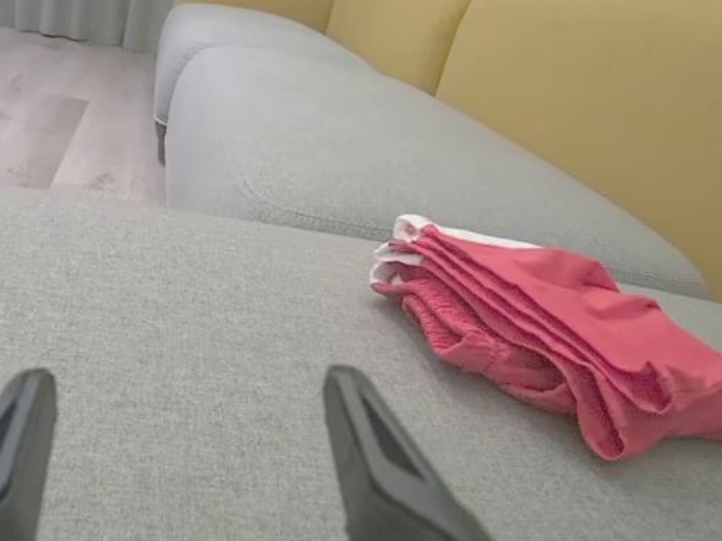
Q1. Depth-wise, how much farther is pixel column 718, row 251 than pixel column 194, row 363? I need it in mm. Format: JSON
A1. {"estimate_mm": 659}

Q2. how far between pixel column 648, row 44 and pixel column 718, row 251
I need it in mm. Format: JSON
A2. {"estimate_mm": 375}

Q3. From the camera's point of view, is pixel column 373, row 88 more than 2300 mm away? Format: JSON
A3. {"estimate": false}

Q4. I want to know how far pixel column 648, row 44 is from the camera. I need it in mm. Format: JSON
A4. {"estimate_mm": 1155}

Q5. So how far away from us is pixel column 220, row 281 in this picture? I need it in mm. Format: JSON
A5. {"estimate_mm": 363}

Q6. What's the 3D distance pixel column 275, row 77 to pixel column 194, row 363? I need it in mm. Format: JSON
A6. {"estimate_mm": 998}

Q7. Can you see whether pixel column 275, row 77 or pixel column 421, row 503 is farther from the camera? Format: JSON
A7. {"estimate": "pixel column 275, row 77"}

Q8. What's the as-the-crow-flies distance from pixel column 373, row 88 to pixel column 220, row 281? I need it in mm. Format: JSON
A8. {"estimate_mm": 1031}

